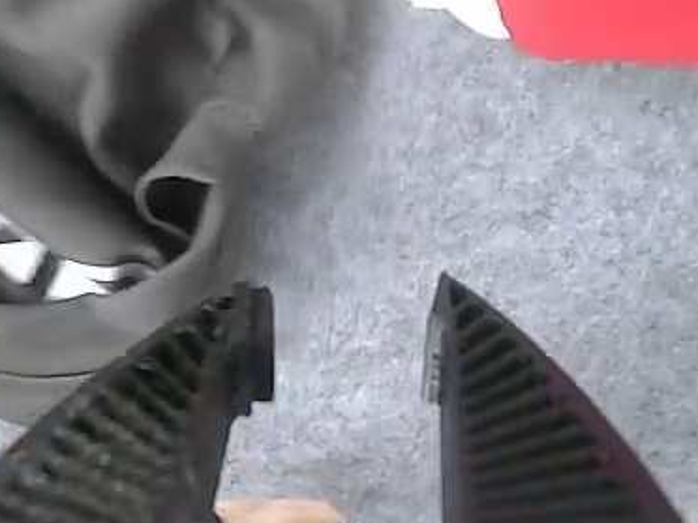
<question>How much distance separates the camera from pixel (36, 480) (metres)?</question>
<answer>Somewhere near 0.090 metres.</answer>
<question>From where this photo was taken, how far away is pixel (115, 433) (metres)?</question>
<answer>0.098 metres.</answer>
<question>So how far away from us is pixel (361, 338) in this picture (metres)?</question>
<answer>I'd say 0.248 metres.</answer>
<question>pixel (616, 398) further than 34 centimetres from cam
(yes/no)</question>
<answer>No</answer>
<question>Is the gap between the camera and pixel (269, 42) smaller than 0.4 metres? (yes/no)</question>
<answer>Yes</answer>
